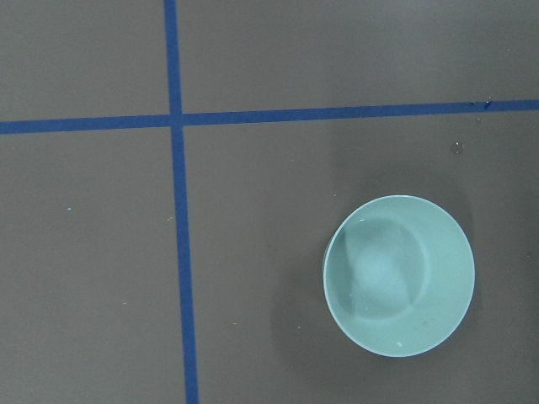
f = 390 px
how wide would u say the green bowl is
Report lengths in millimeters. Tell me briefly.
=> 123 millimetres
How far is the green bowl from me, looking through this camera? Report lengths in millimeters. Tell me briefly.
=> 342 millimetres from the camera.
